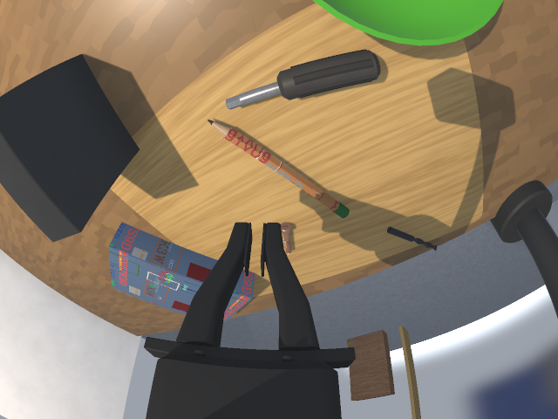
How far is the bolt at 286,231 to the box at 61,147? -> 19.6 centimetres.
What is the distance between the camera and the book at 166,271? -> 25.6 centimetres.
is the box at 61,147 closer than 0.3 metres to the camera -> Yes.
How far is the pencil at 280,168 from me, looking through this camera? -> 19.1 centimetres.
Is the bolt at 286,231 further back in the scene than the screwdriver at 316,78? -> Yes.
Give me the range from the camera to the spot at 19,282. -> 38.2 centimetres.
